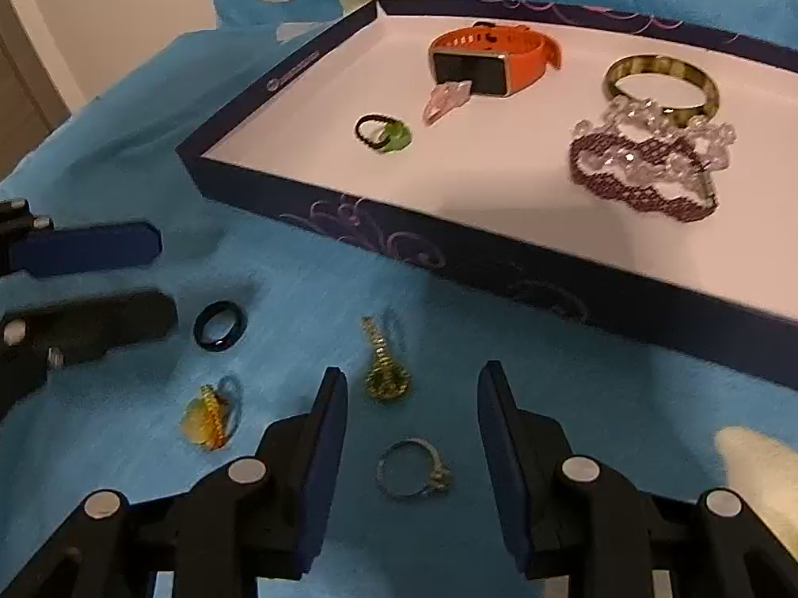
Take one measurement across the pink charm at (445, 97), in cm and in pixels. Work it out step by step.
Actual size ≈ 2.8 cm
Edges: (422, 113), (468, 83)
Apparent size = √((468 - 422)² + (113 - 83)²) = 55 px
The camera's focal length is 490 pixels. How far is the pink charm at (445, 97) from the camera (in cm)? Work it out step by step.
Depth = focal length · actual size / apparent size = 490 · 2.8 / 55 = 24.9 cm
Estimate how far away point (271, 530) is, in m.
0.068
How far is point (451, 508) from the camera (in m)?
0.119
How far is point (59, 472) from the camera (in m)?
0.144
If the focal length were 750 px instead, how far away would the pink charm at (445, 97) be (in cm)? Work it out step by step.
Depth = focal length · actual size / apparent size = 750 · 2.8 / 55 = 38.2 cm
